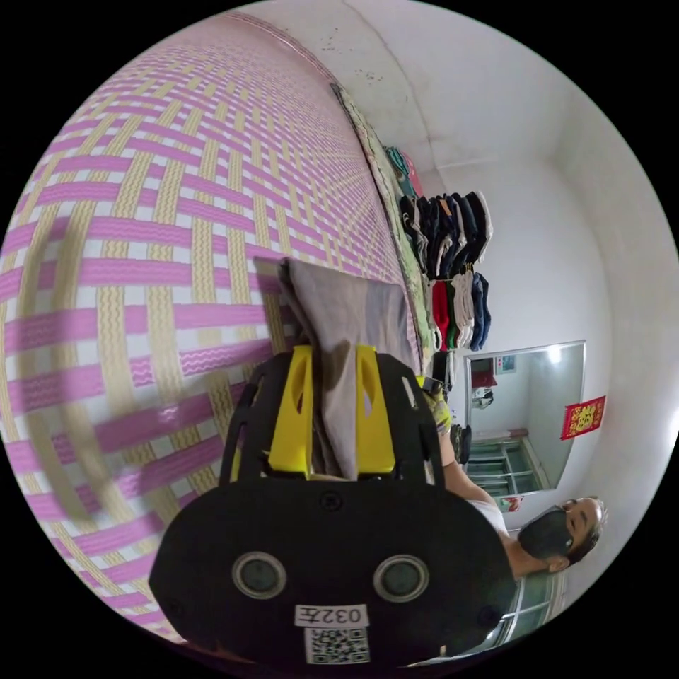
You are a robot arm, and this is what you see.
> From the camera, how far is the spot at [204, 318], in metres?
0.118 metres.
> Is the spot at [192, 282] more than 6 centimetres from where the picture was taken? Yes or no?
yes
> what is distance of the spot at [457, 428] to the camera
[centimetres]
That's 207.1 centimetres.
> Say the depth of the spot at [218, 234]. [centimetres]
The spot at [218, 234] sits about 12.8 centimetres away.
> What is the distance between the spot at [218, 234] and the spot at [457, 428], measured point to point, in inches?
Straight line: 105.6 inches.
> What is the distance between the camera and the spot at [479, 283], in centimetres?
Its depth is about 86.3 centimetres.
